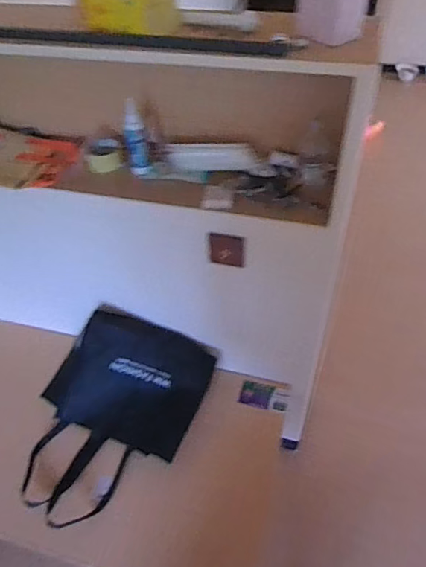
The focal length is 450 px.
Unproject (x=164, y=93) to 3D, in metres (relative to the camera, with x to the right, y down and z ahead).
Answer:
(-0.113, -0.441, 1.038)

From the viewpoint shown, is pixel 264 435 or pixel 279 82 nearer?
pixel 279 82

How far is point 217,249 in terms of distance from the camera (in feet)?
3.290

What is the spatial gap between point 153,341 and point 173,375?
0.384 ft

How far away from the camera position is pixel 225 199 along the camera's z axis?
970 millimetres

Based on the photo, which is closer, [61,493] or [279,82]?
[279,82]

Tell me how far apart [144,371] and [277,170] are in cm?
68.6

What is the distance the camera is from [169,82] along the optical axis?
1028 mm

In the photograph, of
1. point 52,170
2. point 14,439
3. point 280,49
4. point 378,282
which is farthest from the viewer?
point 378,282

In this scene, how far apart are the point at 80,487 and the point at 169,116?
960 mm

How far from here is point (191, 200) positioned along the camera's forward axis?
1201 millimetres

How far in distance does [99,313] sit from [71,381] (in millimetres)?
209

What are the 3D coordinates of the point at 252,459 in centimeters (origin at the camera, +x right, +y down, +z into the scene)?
(10.7, 48.3, 122.7)

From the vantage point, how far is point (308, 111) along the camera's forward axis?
965 millimetres

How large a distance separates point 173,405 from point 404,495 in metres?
1.211

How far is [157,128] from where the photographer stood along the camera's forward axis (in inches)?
42.14

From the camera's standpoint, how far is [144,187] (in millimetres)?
1186

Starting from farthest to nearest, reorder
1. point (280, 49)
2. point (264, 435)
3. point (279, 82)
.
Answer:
1. point (264, 435)
2. point (279, 82)
3. point (280, 49)

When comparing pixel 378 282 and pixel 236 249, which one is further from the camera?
pixel 378 282

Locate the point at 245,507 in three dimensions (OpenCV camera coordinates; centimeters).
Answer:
(8.5, 58.8, 117.7)

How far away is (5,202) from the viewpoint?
1371 mm

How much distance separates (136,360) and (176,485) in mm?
356

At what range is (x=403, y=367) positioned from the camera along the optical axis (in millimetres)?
2036
